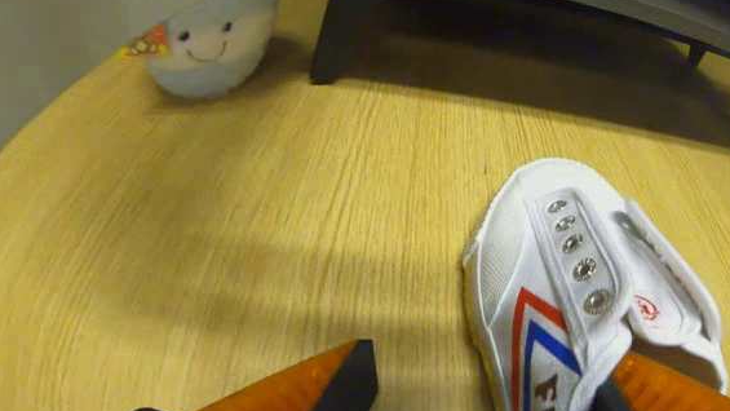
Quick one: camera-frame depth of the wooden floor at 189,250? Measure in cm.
20.0 cm
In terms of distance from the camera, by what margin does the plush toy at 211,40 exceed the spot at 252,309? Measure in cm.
5.7 cm
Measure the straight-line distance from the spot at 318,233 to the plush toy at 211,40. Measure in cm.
15.7 cm
